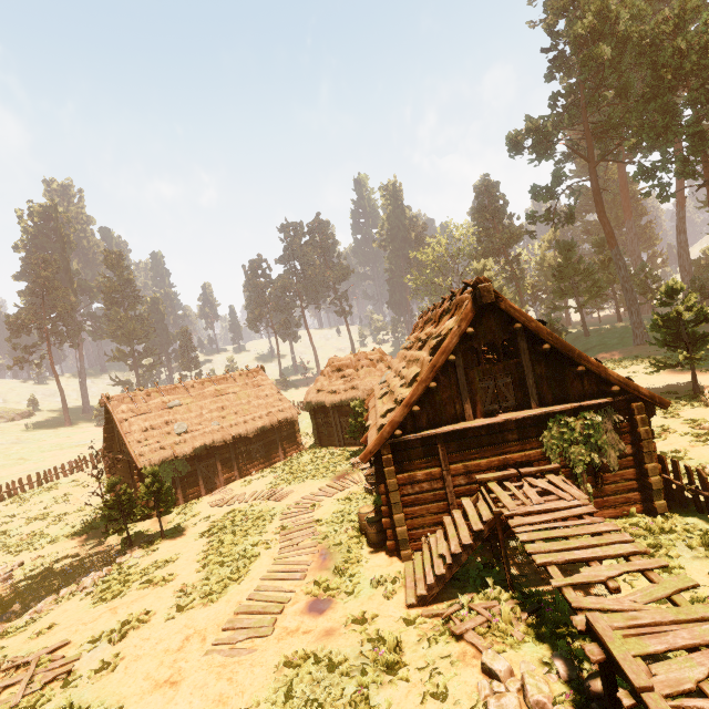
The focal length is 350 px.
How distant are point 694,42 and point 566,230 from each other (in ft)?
187

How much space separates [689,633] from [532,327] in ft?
25.0

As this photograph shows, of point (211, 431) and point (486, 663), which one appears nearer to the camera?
point (486, 663)

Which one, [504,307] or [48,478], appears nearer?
[504,307]

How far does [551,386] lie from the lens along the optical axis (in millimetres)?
11234

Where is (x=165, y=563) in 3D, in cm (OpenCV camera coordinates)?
(-766, 847, 1438)

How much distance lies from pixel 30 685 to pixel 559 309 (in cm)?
4753

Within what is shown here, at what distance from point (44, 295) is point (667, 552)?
84.3 m

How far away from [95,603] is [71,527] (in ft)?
44.0

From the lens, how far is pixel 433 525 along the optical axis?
11.1 meters

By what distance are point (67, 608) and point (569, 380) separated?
1933cm

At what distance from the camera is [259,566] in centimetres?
1225

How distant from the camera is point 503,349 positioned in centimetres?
1627

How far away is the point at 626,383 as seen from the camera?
416 inches

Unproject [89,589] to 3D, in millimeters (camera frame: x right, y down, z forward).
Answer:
(-10385, 9214, 13875)

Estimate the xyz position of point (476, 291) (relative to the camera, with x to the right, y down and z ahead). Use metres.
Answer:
(3.69, -1.88, 10.67)

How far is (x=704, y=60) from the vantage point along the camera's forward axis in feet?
77.2

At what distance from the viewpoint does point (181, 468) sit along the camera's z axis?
2334 centimetres

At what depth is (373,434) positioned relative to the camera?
39.8 ft

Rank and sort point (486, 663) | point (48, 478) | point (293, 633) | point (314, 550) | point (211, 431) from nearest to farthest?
point (486, 663) → point (293, 633) → point (314, 550) → point (211, 431) → point (48, 478)

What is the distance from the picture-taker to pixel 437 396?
11406mm

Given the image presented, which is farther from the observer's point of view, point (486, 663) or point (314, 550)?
point (314, 550)

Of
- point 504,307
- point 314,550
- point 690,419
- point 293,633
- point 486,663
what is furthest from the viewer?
point 690,419
